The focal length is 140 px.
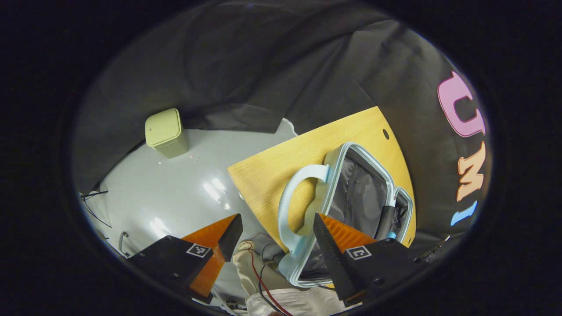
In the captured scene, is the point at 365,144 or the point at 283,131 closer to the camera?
the point at 365,144

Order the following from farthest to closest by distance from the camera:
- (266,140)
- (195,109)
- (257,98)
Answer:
(266,140), (257,98), (195,109)

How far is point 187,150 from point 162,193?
0.341 m

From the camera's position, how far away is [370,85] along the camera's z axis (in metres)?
0.539

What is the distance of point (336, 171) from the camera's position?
19.9 centimetres

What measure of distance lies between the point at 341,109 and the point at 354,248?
906mm

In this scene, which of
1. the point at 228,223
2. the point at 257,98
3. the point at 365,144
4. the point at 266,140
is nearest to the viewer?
the point at 228,223

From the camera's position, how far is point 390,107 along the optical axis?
0.512 meters

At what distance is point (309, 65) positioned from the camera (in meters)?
0.566

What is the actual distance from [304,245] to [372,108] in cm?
69.7

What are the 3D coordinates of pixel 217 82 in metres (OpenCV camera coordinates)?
(-0.269, -0.378, 0.467)

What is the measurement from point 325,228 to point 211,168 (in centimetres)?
81.1

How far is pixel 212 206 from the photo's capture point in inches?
28.05

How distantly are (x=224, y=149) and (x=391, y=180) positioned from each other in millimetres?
877

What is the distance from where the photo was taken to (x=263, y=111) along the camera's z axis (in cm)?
89.8

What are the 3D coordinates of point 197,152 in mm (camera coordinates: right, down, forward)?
(-515, -53, 764)

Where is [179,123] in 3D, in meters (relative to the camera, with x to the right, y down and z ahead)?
(-0.475, -0.200, 0.515)

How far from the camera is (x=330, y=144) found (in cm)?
30.6

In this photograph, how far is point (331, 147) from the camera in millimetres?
303

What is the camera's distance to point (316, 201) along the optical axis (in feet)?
0.692

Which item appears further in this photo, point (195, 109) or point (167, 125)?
point (195, 109)

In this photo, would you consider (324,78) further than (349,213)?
Yes

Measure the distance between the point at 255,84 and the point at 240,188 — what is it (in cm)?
65.1
